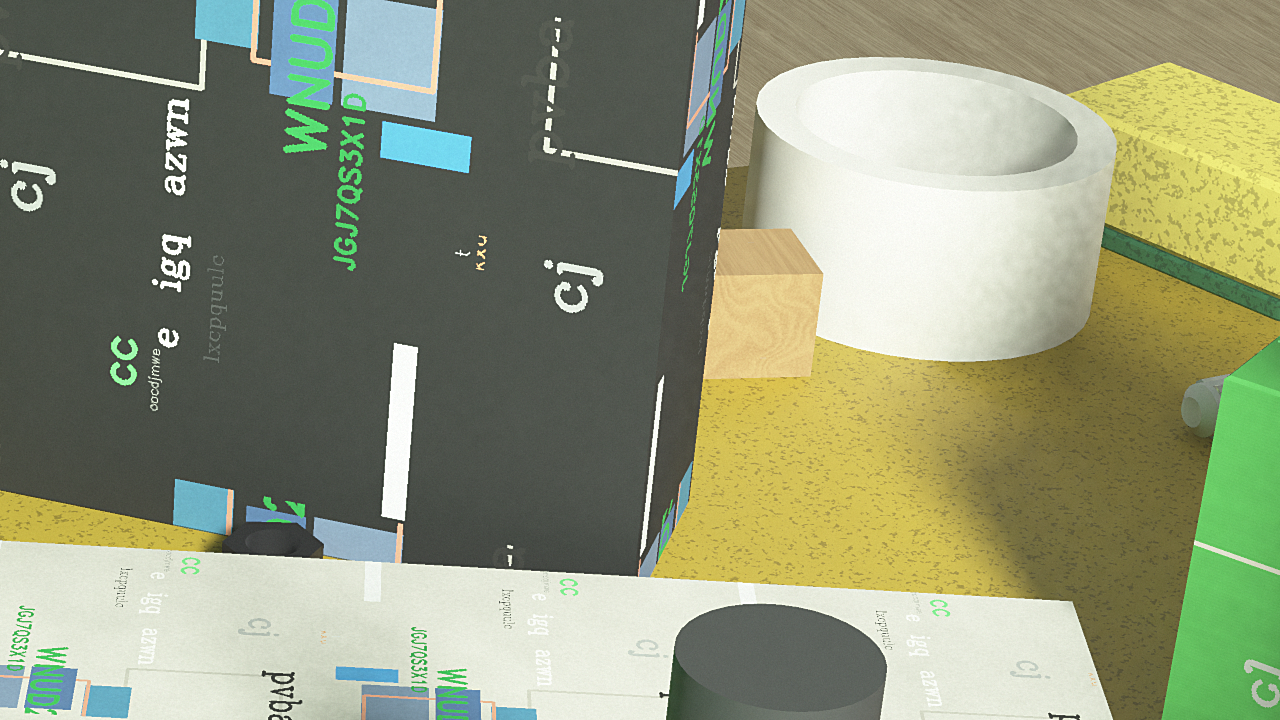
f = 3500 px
How big is the depth gap between the block located at column 762, row 306 and the point at column 421, row 269? Tell me briefly. Answer: About 134 millimeters further away.
The point at column 1110, row 580 vs the point at column 1018, row 35, which is nearer the lens? Tell me briefly. Answer: The point at column 1110, row 580, it seems.
How far off is the point at column 1146, row 696 from whoever took this picture? Answer in a sentence. Answer: The depth is 764 millimeters.
Need depth of the point at column 1093, row 78 from the camera. Answer in a sentence. Answer: Its depth is about 3726 millimeters.
What's farther from the viewpoint: the point at column 289, row 516 or the point at column 756, row 143? Tell me briefly. Answer: Farther: the point at column 756, row 143
Any idea how far the block located at column 762, row 306 is from the point at column 1146, row 696? Tell me briefly. Answer: roughly 168 millimeters
